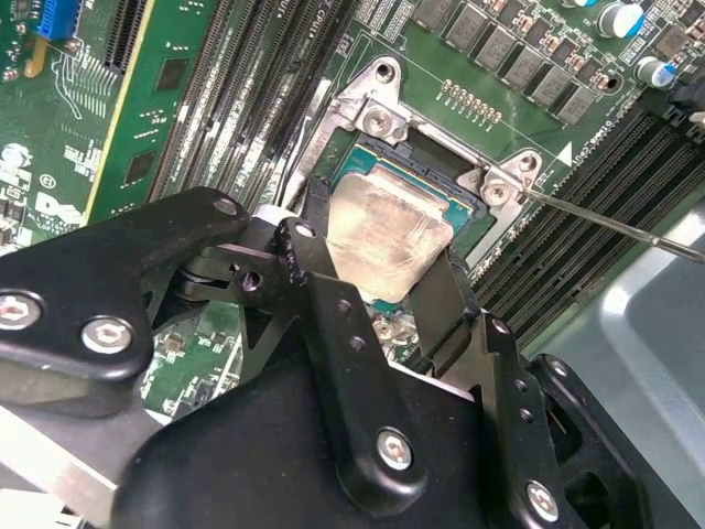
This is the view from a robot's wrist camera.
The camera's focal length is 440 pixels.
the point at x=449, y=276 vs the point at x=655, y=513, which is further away the point at x=449, y=276
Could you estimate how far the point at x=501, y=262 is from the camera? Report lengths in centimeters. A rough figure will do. 17 cm
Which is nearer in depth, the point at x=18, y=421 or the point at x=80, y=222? the point at x=18, y=421
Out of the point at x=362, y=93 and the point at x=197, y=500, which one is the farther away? the point at x=362, y=93
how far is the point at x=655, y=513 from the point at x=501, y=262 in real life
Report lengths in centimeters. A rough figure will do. 10 cm
